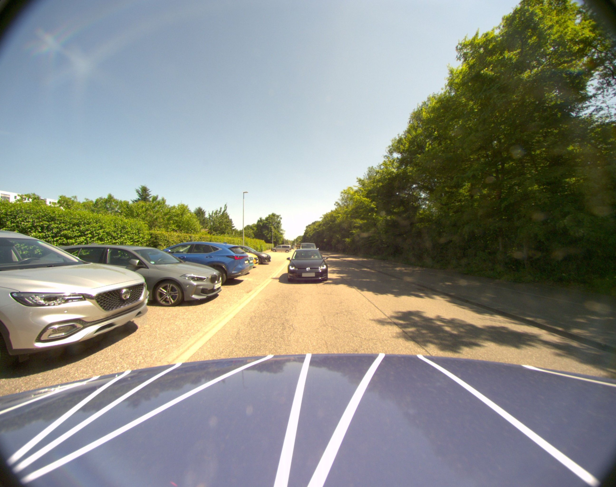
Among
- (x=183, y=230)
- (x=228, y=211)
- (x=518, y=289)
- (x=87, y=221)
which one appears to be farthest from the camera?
(x=228, y=211)

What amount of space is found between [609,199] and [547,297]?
136 inches

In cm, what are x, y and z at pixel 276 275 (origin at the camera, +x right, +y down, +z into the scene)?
(-190, 174, 1260)

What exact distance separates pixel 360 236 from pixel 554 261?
29960 mm

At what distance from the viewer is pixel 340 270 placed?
16.0m

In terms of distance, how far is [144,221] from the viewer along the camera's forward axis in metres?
14.6

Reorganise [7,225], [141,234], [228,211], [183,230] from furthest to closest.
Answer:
[228,211] → [183,230] → [141,234] → [7,225]

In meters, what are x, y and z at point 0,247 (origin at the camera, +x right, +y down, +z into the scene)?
(-4.64, 0.03, 3.25)

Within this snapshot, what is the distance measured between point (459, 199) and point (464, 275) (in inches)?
206

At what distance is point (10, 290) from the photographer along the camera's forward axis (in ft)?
8.56

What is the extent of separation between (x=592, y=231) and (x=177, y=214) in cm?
2014

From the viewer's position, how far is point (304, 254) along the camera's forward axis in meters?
10.6

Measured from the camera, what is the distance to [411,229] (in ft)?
71.5

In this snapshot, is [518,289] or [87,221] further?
[518,289]

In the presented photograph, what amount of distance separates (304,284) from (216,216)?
22442 mm

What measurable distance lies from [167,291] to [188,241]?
12736mm

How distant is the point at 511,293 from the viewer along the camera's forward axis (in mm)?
8326

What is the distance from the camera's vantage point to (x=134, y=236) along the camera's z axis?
1060 centimetres

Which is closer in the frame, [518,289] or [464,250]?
[518,289]

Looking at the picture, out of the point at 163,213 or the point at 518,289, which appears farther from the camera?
the point at 163,213

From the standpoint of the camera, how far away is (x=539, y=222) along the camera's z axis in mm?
8832

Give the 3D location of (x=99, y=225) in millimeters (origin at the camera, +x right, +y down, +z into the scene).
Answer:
(-8538, -842, 8797)

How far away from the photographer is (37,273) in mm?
3404
